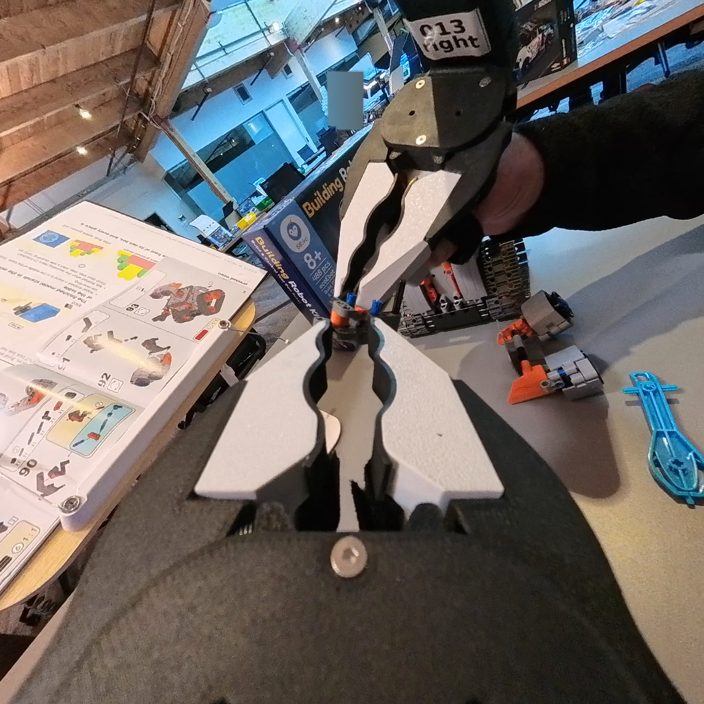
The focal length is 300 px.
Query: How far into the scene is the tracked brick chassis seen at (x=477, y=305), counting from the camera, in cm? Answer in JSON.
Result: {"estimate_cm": 34.0}
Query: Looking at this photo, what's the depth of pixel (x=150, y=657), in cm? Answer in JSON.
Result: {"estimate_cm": 3.9}
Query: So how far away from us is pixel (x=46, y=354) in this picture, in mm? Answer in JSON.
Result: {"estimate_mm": 281}
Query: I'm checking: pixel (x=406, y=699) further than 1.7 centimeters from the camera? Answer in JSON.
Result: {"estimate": true}
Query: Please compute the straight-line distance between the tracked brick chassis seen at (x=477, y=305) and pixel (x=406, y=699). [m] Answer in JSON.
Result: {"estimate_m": 0.347}
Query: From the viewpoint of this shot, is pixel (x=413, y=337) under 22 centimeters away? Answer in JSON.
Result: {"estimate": false}
